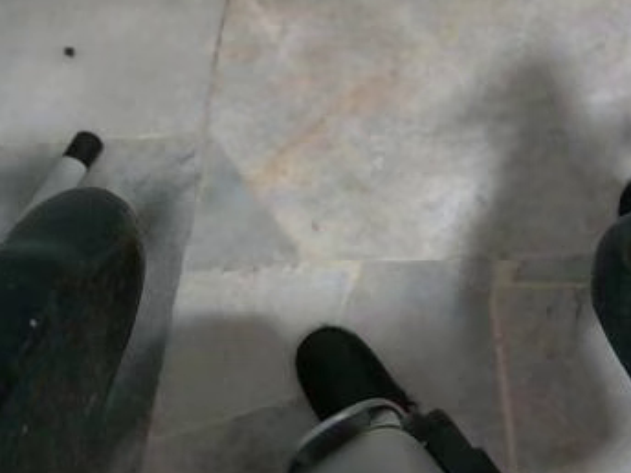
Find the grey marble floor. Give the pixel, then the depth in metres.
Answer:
(422,83), 0.660 metres

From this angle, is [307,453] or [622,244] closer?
[622,244]

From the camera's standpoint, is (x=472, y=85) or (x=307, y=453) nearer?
(x=307, y=453)

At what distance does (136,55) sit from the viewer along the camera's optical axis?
674 millimetres

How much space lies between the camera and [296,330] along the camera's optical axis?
2.167ft

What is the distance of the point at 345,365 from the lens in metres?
0.625

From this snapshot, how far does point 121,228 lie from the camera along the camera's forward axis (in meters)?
0.094

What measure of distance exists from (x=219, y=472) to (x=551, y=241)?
35.0 centimetres

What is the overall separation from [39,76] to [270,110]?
0.717 ft

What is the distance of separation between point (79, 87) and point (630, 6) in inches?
19.92

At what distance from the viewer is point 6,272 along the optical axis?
0.245 feet

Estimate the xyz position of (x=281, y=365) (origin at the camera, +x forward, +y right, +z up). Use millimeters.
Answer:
(660, -29, -112)

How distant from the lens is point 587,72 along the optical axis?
0.652 m

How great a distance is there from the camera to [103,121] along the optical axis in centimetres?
67.5

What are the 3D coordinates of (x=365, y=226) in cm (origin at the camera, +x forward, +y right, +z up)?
(66.0, 4.5, 1.0)

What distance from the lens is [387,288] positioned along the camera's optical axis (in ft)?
2.157

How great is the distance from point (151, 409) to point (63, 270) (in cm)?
61.7

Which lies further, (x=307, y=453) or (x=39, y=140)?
(x=39, y=140)
